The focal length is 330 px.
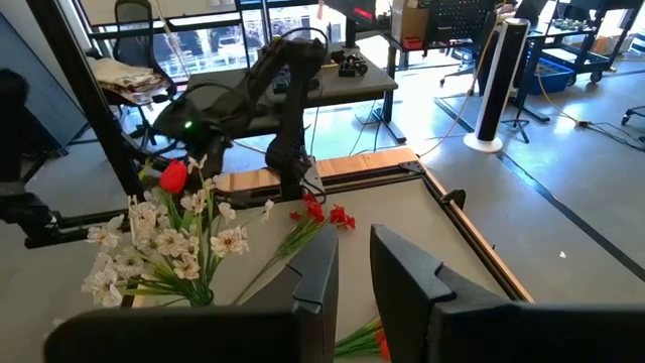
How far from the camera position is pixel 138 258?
1.268ft

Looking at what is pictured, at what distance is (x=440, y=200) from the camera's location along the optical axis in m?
0.84

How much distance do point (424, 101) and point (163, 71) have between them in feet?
8.13

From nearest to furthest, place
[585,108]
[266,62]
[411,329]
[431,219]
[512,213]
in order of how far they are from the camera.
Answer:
[411,329], [266,62], [431,219], [512,213], [585,108]

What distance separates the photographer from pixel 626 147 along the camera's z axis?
2661 mm

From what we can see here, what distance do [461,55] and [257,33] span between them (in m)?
2.27

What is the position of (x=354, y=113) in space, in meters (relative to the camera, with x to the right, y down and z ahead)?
(0.260, -0.688, 3.318)

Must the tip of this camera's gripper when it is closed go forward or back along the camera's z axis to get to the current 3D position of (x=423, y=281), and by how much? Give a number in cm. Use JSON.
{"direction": "back", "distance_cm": 4.2}

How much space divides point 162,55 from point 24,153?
143.8 centimetres

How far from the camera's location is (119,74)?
2.32 m

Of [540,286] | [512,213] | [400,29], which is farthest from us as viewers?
[400,29]

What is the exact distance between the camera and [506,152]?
2657mm

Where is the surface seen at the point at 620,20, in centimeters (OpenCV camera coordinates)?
(308.6, -170.2, 344.8)

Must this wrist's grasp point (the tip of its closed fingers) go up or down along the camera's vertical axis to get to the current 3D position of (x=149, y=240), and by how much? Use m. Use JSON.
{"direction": "down", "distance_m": 0.052}

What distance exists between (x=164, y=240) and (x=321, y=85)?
0.90 metres

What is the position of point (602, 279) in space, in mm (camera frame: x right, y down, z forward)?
(1422, 512, 1688)

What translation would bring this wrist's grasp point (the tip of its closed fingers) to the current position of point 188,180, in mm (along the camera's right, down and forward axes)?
(-231, -19, 407)

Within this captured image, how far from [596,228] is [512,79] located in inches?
45.18

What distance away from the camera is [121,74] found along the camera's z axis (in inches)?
91.46

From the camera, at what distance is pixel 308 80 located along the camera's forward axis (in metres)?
0.76

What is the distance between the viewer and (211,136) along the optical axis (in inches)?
22.91

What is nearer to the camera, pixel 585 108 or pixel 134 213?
pixel 134 213

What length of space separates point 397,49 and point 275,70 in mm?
2112

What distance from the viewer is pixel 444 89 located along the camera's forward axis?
368.6cm

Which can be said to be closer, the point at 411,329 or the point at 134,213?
the point at 411,329

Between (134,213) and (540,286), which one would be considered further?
(540,286)

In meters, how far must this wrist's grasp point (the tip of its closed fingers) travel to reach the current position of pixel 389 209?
0.75
